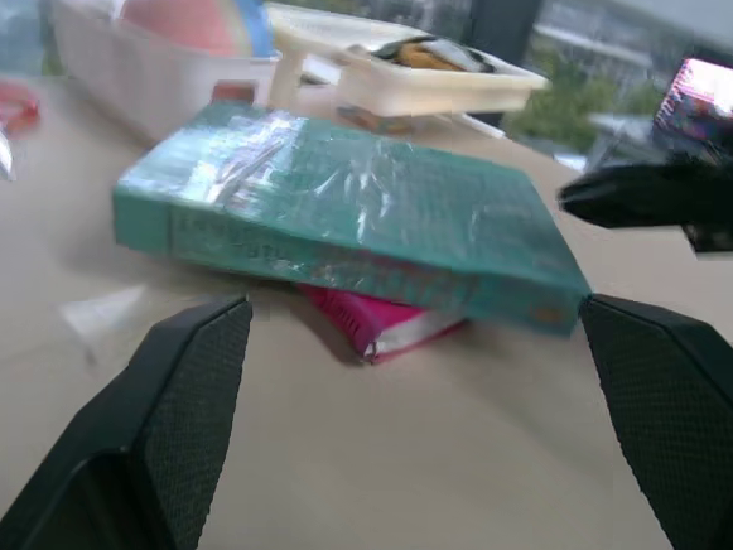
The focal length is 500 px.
Comparing how far the spot at pixel (260,49) and the spot at pixel (140,310) are from the camera, the nearer is the spot at pixel (140,310).
Looking at the spot at pixel (442,346) and the spot at pixel (210,43), the camera sits closer to the spot at pixel (442,346).
Relative to the camera, the spot at pixel (347,300) sits at a depth of 0.245 metres.
The distance from the camera to the spot at pixel (480,285) is 0.243 metres.
The spot at pixel (404,363) sits 0.239 metres from the camera.
